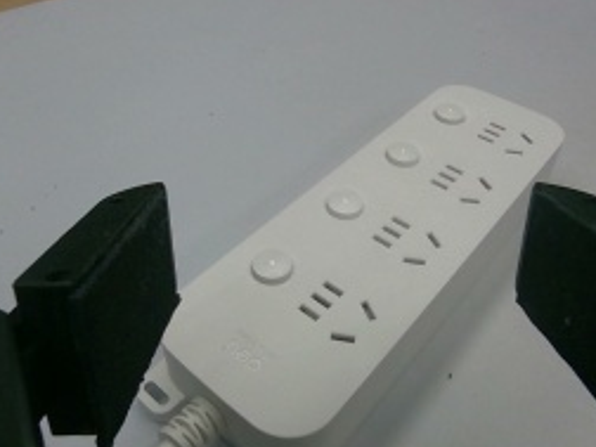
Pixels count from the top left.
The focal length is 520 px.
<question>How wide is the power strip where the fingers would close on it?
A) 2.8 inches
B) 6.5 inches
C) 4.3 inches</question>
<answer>A</answer>
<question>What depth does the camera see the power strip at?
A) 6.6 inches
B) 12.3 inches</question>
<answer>A</answer>
